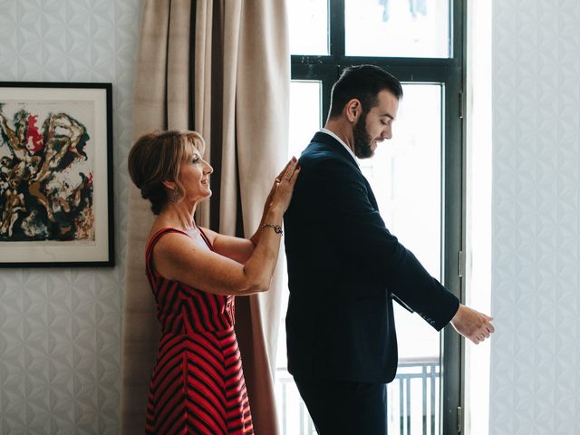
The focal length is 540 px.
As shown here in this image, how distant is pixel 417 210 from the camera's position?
2369 millimetres

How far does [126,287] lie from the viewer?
6.42ft

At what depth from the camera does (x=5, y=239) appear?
6.64ft

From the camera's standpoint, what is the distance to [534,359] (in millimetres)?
2229

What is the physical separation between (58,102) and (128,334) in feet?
2.94

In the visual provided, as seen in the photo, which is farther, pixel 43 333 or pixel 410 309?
pixel 43 333

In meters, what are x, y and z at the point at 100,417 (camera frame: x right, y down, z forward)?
(-0.73, 0.76, 2.08)

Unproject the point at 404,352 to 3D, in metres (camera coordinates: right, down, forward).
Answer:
(0.50, 0.59, 2.38)

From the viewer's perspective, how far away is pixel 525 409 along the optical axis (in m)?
2.24

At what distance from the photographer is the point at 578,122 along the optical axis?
221 cm

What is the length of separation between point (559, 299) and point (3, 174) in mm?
2234

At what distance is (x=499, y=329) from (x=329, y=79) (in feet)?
4.04

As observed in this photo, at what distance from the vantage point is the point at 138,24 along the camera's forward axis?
80.9 inches

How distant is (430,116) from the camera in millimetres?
2354

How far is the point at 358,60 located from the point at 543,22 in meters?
0.75

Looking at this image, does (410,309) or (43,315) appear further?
(43,315)

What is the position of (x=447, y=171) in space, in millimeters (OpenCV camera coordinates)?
(678, -197, 2348)

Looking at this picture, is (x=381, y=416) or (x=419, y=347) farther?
(x=419, y=347)

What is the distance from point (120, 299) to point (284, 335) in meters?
0.69

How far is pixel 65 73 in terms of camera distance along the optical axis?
2.04 metres

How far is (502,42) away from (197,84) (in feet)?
3.99
